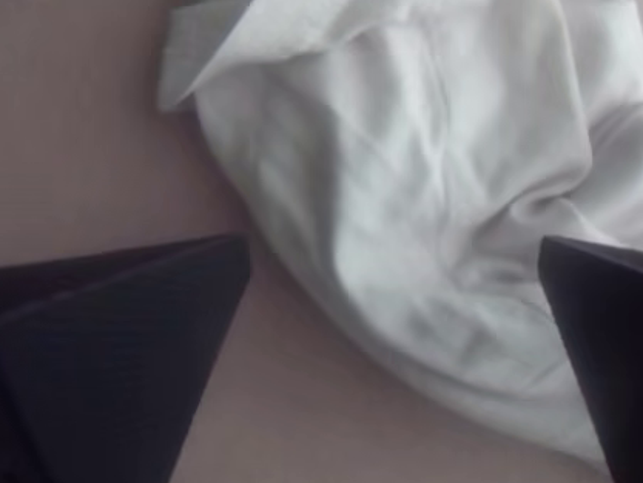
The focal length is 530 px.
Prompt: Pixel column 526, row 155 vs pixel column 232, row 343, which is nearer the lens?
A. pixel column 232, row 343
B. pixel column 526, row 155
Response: B.

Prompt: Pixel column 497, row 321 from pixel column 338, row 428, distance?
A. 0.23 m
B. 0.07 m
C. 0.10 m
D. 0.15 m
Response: B.

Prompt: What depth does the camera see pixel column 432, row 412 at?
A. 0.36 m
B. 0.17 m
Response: B.

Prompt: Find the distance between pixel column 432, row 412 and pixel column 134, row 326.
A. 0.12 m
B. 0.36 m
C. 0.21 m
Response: A.

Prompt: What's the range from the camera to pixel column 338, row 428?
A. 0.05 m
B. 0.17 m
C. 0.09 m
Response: B.

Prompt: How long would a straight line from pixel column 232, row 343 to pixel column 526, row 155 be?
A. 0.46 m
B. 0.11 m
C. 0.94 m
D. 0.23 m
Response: B.

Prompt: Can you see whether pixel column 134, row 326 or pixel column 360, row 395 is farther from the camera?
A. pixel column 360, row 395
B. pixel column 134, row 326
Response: A.

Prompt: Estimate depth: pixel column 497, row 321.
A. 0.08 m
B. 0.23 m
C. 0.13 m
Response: C.

